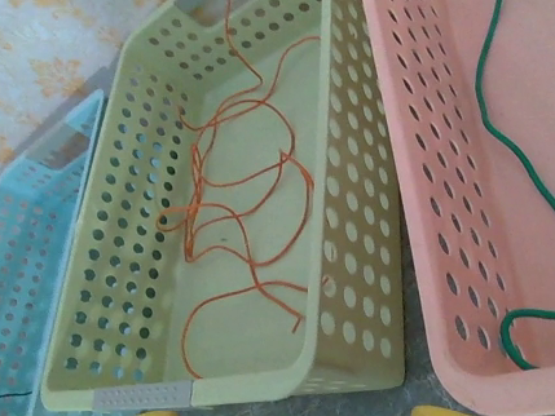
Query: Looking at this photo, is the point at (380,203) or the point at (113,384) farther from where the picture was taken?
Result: the point at (113,384)
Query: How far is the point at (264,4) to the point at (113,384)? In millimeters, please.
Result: 283 mm
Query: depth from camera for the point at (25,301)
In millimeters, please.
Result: 500 mm
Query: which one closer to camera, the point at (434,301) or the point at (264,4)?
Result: the point at (434,301)
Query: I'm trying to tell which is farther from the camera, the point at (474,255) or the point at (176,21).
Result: the point at (176,21)
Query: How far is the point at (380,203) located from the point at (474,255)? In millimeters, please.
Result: 68 mm
